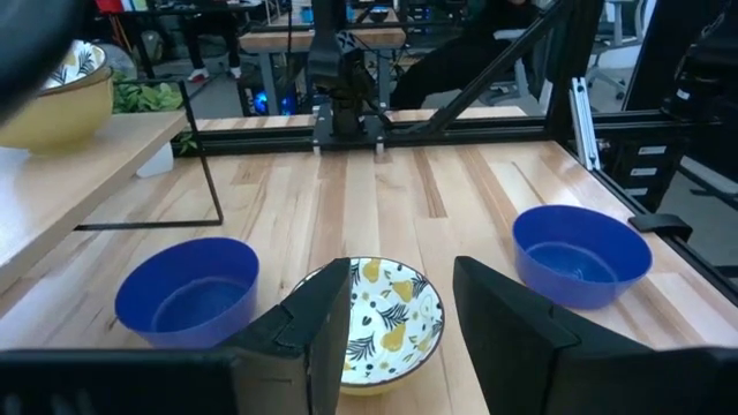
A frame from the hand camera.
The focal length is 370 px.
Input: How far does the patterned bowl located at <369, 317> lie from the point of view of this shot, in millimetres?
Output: around 331 millimetres
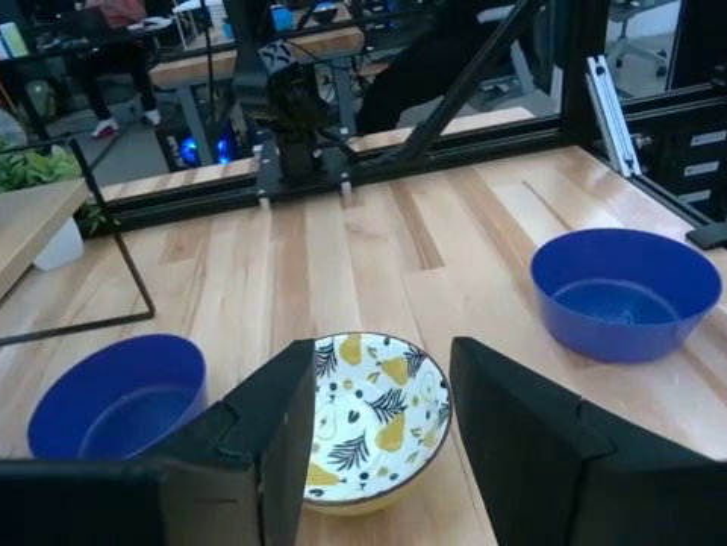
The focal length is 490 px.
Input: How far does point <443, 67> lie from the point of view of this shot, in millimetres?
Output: around 2241 millimetres
